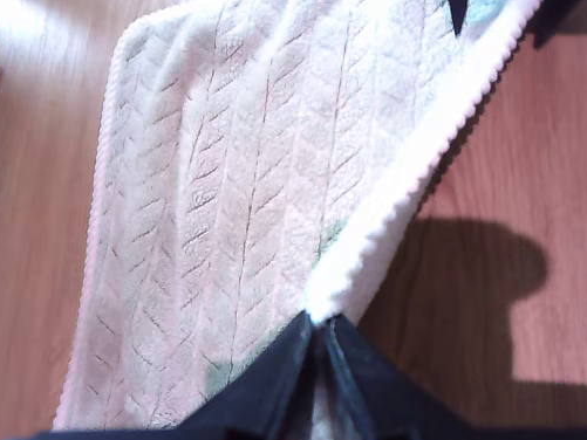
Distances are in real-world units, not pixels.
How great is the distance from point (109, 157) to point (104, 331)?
109 millimetres

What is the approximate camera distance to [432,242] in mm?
234

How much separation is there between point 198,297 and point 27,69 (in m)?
0.238

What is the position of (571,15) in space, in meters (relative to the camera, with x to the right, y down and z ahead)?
(0.120, -0.089, 0.228)

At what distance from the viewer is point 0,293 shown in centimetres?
35.6

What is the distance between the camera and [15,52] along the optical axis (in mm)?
407

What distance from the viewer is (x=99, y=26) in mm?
370

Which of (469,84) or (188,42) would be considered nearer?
(469,84)

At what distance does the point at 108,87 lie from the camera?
0.353 m

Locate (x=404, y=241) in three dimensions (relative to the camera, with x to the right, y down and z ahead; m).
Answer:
(0.050, 0.010, 0.239)

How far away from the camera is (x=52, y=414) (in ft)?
1.026

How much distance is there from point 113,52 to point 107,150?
0.233ft

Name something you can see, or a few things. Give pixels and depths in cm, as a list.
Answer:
- cloth [236,194]: 28.8 cm

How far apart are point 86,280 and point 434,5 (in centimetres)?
24.9

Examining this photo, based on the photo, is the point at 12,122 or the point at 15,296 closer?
the point at 15,296

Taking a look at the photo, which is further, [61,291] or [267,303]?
[61,291]

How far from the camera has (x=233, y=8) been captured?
0.317 metres

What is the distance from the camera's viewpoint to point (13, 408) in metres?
0.328
